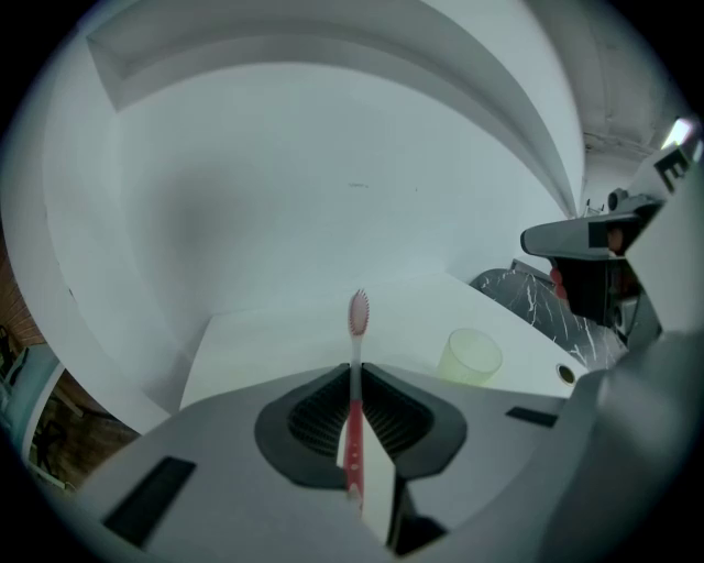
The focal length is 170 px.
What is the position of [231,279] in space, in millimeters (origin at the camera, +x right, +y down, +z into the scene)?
(-292, -6, 348)

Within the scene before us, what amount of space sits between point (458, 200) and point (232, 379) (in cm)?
76.6

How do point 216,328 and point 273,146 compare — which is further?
point 216,328

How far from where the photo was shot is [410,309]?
411mm

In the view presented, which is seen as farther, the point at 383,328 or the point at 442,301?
the point at 442,301

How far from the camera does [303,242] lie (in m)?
0.38

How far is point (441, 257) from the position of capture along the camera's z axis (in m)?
0.57

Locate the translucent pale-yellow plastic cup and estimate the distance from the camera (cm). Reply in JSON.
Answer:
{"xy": [472, 357], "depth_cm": 20.2}

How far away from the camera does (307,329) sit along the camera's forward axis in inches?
13.75

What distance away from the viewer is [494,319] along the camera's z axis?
1.194ft

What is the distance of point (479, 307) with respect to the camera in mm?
413

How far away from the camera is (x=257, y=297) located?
0.39m

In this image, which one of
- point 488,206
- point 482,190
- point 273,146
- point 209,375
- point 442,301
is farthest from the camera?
point 488,206

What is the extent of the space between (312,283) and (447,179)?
51.1 centimetres

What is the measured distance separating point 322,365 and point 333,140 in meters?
0.45

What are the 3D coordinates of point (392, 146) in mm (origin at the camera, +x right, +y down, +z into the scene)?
(95, -332, 335)

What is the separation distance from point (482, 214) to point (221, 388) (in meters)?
0.94

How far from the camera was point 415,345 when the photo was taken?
0.31 m
